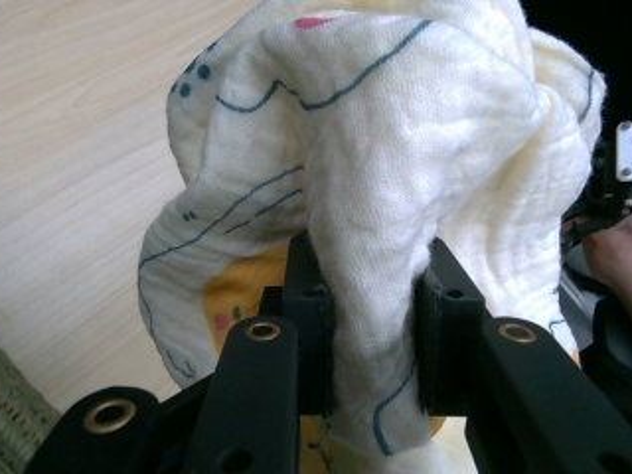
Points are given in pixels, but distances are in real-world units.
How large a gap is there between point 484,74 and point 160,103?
31.9 cm

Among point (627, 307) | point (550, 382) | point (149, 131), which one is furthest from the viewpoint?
point (627, 307)

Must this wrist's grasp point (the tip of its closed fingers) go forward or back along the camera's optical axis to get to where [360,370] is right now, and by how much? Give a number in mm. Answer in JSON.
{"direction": "back", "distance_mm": 32}

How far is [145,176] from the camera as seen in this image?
12.61 inches

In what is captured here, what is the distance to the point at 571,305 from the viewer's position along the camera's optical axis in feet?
5.264

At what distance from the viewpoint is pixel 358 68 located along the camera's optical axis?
0.247ft

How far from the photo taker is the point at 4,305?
25.8 cm

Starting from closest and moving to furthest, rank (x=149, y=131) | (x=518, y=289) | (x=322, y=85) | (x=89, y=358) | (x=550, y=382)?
(x=550, y=382)
(x=322, y=85)
(x=518, y=289)
(x=89, y=358)
(x=149, y=131)

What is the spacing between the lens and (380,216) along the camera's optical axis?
77 millimetres

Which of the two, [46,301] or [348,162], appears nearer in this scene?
[348,162]

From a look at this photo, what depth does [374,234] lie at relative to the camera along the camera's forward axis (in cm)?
7.8

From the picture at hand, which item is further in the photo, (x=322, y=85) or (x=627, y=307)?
(x=627, y=307)

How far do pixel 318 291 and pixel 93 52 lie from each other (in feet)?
1.126

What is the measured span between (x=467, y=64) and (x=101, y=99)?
321 millimetres

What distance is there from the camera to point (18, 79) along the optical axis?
30.3 cm

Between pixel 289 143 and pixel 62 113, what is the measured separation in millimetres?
289

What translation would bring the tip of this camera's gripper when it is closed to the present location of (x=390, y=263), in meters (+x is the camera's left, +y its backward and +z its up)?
(-0.001, 0.034, 0.003)

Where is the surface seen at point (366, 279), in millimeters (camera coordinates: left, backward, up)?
(-9, -79, -8)

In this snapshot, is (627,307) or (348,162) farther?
(627,307)

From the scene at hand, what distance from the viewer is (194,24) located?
383mm

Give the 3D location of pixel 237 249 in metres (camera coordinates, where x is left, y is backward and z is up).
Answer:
(0.020, -0.109, -0.003)

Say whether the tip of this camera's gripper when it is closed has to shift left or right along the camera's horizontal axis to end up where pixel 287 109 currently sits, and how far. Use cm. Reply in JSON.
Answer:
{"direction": "left", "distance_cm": 1.8}

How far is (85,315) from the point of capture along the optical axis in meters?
0.275

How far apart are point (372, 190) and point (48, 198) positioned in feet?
0.927

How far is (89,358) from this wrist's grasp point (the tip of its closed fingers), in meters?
0.227

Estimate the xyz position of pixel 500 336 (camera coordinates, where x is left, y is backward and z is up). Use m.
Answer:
(-0.030, -0.070, -0.016)

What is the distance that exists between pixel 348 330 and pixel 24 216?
0.277 m
